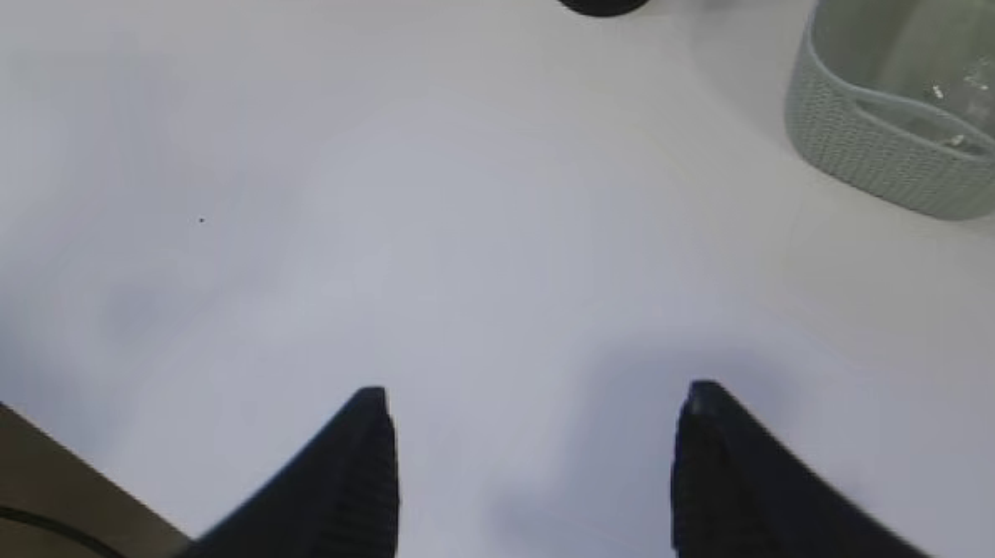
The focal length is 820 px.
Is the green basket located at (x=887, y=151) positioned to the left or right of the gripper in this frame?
right
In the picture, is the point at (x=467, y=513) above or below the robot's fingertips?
below
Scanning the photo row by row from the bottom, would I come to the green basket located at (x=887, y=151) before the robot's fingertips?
no
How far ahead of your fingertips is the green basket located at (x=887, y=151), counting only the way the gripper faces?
12.3 inches
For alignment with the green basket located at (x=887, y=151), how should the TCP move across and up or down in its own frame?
7.7 inches right / 2.6 inches down
